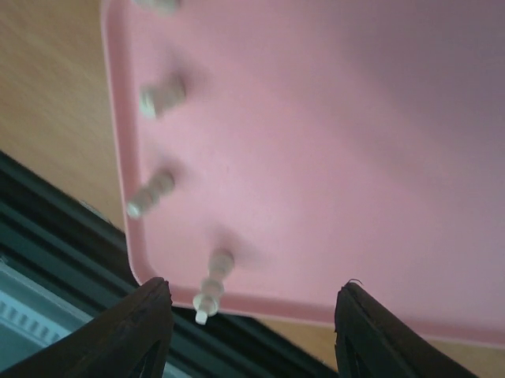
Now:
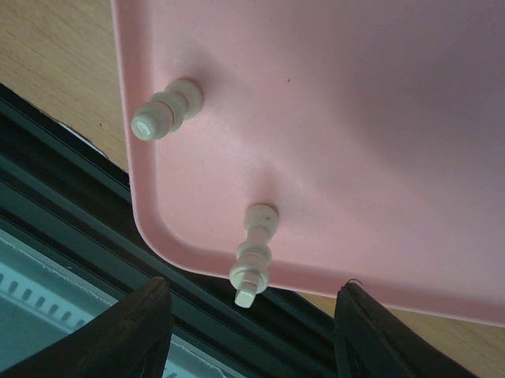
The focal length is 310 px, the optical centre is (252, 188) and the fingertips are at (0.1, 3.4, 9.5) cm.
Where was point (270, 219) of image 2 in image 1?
[225, 262]
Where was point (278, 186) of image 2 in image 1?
[233, 237]
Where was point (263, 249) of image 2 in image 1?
[218, 282]
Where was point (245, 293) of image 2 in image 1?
[201, 313]
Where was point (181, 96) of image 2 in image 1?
[158, 184]
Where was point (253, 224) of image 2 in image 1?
[213, 266]
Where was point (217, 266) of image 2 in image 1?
[186, 297]
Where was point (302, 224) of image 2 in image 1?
[250, 264]
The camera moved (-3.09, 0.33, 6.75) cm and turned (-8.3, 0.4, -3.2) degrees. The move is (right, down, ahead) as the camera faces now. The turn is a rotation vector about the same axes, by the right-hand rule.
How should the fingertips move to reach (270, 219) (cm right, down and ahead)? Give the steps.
Same point in image 1: (225, 262)
Lens distortion: small
Without the rotation = (225, 262) rotated by (8.3, -0.4, 3.2) degrees = (221, 214)
Shift in x = 221 - 270 = -49 px
Pixels from centre = 221 - 252 = -31 px
Depth = (focal length * move right - pixels from centre * move ahead) / shift = (310 * (-3.09) - (-31) * 6.75) / (-49) = (-957.9 - (-209.25)) / (-49) = -748.65 / (-49) = 15.3 cm
Right of the camera = (x - centre x) * depth / focal length = (270 - 252) * 15.3 / 310 = 0.9 cm
Down from the camera = (y - centre y) * depth / focal length = (219 - 188) * 15.3 / 310 = 1.5 cm
Offset = (right, down, depth) - fingertips = (0.9, 1.5, 15.3) - (0.1, 3.4, 9.5) = (0.8, -1.9, 5.8) cm
Between the fingers? no
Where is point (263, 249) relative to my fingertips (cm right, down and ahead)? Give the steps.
Same point in image 1: (218, 282)
Lens distortion: small
Without the rotation = (218, 282) rotated by (8.3, -0.4, 3.2) degrees = (213, 233)
Shift in x = 213 - 263 = -50 px
Pixels from centre = 213 - 252 = -39 px
Depth = (focal length * move right - pixels from centre * move ahead) / shift = (310 * (-3.09) - (-39) * 6.75) / (-50) = (-957.9 - (-263.25)) / (-50) = -694.65 / (-50) = 13.9 cm
Right of the camera = (x - centre x) * depth / focal length = (263 - 252) * 13.9 / 310 = 0.5 cm
Down from the camera = (y - centre y) * depth / focal length = (249 - 188) * 13.9 / 310 = 2.7 cm
Offset = (right, down, depth) - fingertips = (0.5, 2.7, 13.9) - (0.1, 3.4, 9.5) = (0.4, -0.7, 4.4) cm
Between the fingers? no
